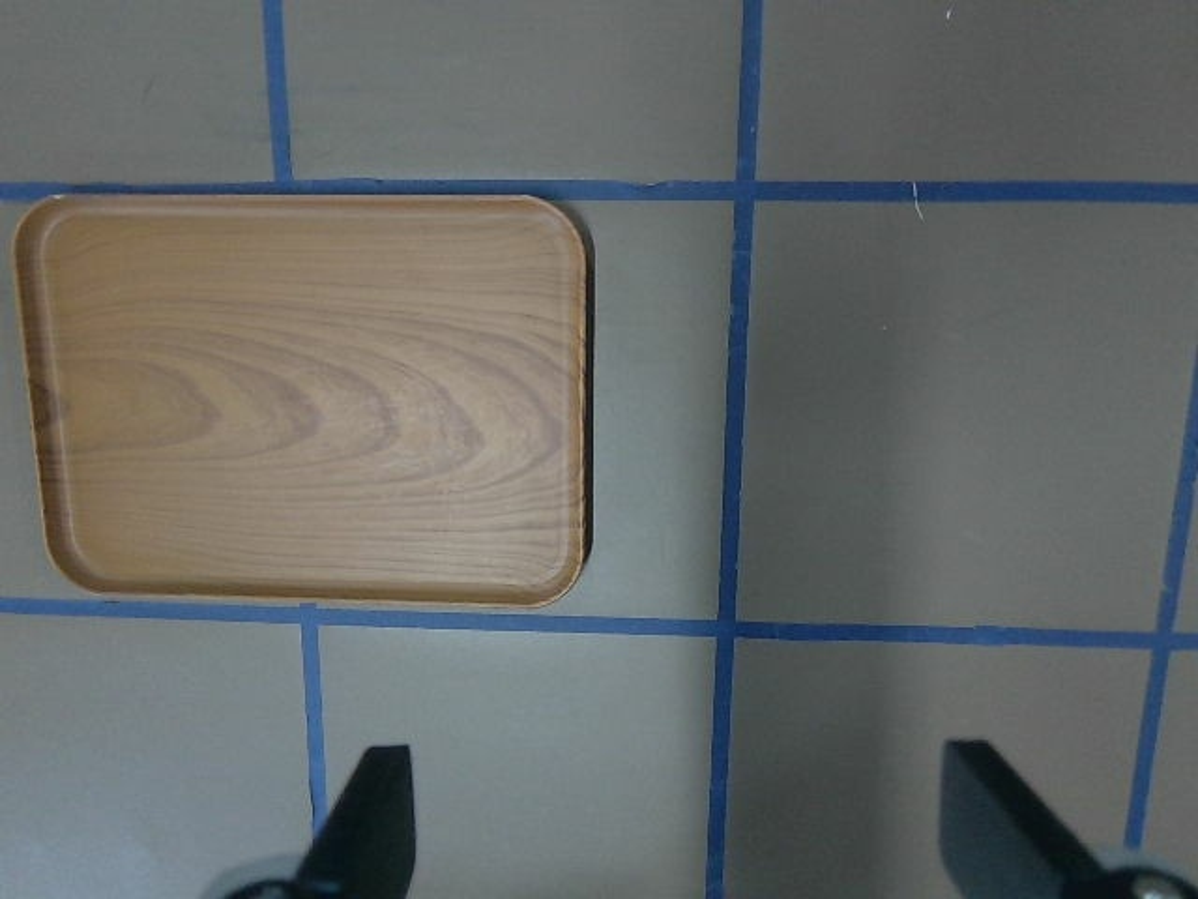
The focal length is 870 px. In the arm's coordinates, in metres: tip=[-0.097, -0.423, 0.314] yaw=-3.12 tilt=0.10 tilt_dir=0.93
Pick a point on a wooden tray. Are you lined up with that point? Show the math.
Wooden tray: at (296, 394)
Spot straight below the gripper: (664, 448)
Error right in the image ≈ -0.202 m
Error up in the image ≈ 0.030 m
Image right, in the arm's axes = (cos(yaw), sin(yaw)) = (cos(-3.12), sin(-3.12)) = (-1.000, -0.022)
Image up, in the arm's axes = (-sin(yaw), cos(yaw)) = (0.022, -1.000)
Move = error right × image right + error up × image up = -0.202 × (-1.000, -0.022) + 0.030 × (0.022, -1.000) = (0.203, -0.026) m
Target = tip + move = (-0.097, -0.423) + (0.203, -0.026) = (0.106, -0.449) m
Length of the move = √(0.203² + (-0.026)²) = 0.205 m
Lined up (within 0.02 m)? 0.205 ≥ 0.02, so no
